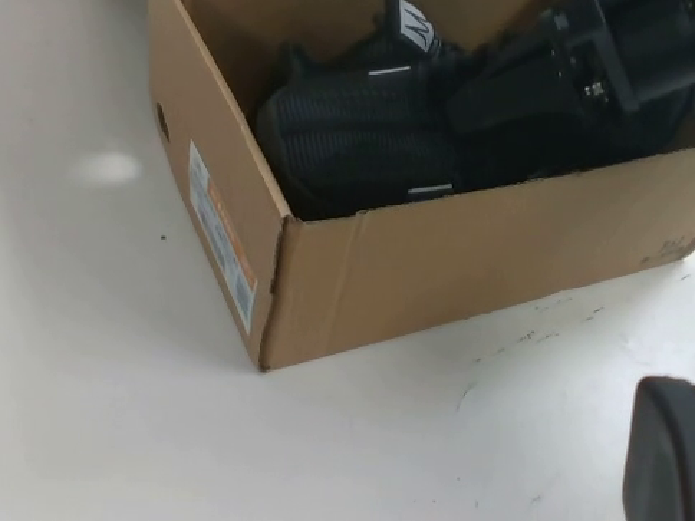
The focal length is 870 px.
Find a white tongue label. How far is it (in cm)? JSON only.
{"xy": [418, 32], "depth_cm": 52.6}
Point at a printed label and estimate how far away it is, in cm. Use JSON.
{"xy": [224, 243], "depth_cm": 48.1}
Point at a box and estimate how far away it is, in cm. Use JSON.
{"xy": [313, 290], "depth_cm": 43.2}
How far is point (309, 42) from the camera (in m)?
0.585
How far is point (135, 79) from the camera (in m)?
0.615
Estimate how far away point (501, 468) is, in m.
0.471
